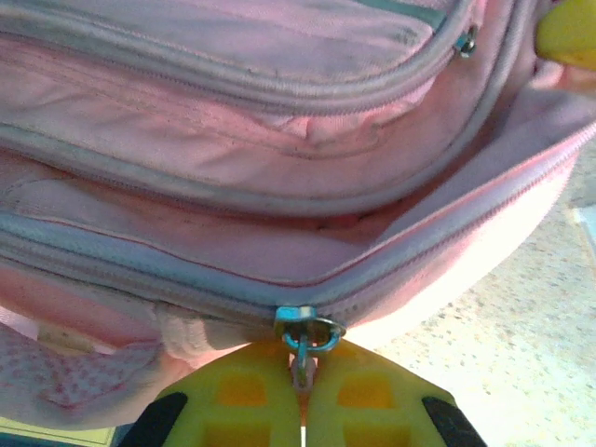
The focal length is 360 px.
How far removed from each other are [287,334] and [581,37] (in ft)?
0.46

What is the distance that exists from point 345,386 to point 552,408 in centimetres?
27.3

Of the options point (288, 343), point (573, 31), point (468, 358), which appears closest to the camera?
point (288, 343)

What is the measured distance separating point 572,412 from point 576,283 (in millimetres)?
92

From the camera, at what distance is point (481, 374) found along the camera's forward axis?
247 millimetres

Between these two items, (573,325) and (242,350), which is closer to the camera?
(242,350)

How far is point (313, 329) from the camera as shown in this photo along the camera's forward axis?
0.08m

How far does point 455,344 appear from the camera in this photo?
247 millimetres

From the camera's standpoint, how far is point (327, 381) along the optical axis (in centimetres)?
6.8

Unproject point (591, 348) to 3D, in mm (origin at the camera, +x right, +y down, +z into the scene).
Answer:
(219, 94, 267)

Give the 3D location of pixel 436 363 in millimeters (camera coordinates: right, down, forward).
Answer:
(93, 94, 242)

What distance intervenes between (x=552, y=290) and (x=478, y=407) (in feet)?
0.34

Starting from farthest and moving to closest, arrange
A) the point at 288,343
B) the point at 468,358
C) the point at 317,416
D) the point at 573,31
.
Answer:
1. the point at 468,358
2. the point at 573,31
3. the point at 288,343
4. the point at 317,416

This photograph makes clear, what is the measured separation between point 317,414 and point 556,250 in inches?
11.47

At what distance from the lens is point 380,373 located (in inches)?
2.76

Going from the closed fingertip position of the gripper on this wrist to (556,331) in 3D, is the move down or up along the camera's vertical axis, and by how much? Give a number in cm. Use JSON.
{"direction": "down", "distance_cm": 4.6}

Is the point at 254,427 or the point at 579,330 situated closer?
the point at 254,427

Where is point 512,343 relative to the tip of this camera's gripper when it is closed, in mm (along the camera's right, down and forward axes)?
(151, 51, 162)

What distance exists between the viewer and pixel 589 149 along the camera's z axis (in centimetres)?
29.6

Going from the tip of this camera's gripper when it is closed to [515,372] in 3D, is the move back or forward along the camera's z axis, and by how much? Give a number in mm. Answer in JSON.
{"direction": "forward", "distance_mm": 159}

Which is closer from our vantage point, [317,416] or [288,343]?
[317,416]

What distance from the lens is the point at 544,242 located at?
273 millimetres

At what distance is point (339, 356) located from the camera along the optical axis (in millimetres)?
77

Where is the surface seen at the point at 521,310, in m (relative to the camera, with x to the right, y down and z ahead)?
(0.162, 0.064, 0.261)

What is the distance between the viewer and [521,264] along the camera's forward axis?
0.27 metres

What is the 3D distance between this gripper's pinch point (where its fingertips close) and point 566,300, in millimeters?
268

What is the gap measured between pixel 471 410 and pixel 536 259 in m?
0.12
